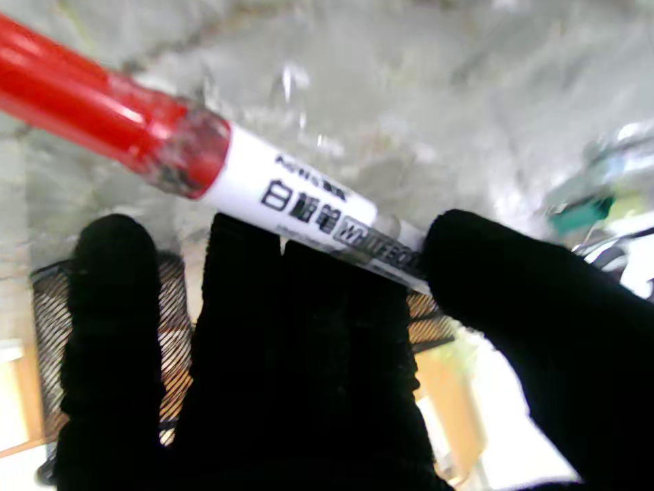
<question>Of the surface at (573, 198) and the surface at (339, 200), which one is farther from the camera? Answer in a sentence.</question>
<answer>The more distant is the surface at (573, 198).</answer>
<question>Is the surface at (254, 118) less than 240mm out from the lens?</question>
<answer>Yes</answer>
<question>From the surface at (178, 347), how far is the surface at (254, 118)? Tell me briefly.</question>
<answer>Best guess: 161mm.</answer>
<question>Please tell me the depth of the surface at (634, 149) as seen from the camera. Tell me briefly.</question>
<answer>Roughly 217mm.</answer>
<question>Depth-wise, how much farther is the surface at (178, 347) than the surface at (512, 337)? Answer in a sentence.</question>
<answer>The surface at (178, 347) is 142mm farther back.</answer>
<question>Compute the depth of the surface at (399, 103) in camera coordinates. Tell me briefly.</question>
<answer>Close to 109mm.</answer>
